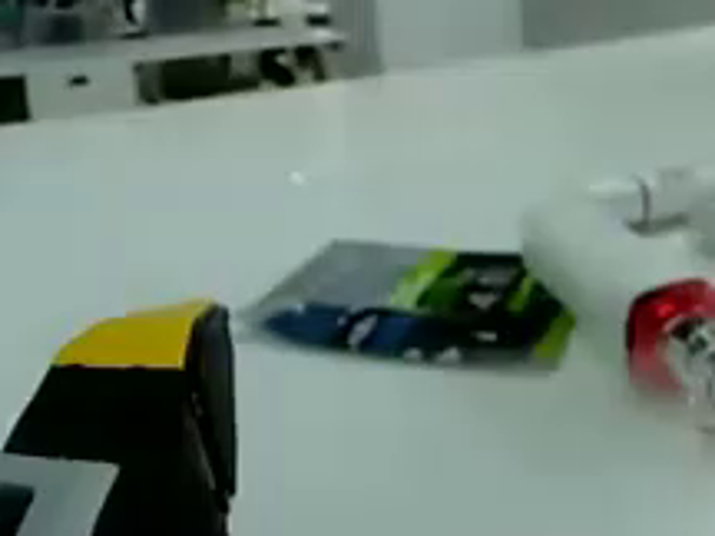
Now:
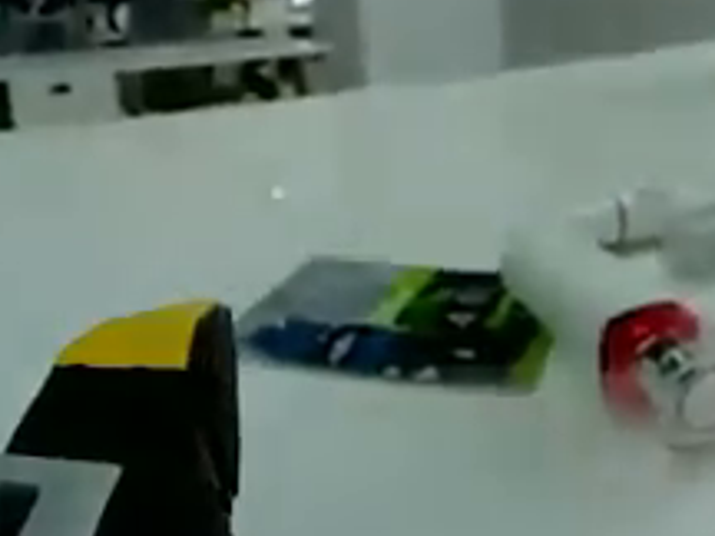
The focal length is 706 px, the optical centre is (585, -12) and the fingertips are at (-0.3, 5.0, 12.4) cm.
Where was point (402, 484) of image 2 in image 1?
[422, 470]
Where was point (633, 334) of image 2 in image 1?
[659, 314]
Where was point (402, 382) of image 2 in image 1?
[422, 364]
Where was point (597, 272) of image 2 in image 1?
[621, 252]
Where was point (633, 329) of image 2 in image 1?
[659, 308]
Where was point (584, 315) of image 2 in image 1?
[608, 295]
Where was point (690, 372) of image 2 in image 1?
out of view
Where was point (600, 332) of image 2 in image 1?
[626, 311]
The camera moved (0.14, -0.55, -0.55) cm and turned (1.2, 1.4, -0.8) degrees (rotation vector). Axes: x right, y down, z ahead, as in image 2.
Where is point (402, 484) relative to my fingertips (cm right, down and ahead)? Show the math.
Match in image 1: (422, 470)
Lens distortion: too large to triangulate
Depth ≈ 18.7 cm
Right of the camera ≈ -6.1 cm
Down from the camera ≈ 16.6 cm
From the fingertips = (right, down, depth) - fingertips = (-6.1, 16.6, 18.7) - (-0.3, 5.0, 12.4) = (-5.8, 11.6, 6.3) cm
Between the fingers? no
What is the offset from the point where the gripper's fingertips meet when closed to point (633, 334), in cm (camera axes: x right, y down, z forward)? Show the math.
Match in image 1: (659, 314)
Lens distortion: too large to triangulate
Depth ≈ 24.3 cm
Right of the camera ≈ 1.8 cm
Down from the camera ≈ 13.1 cm
From the fingertips = (right, down, depth) - fingertips = (1.8, 13.1, 24.3) - (-0.3, 5.0, 12.4) = (2.1, 8.1, 11.9) cm
Between the fingers? no
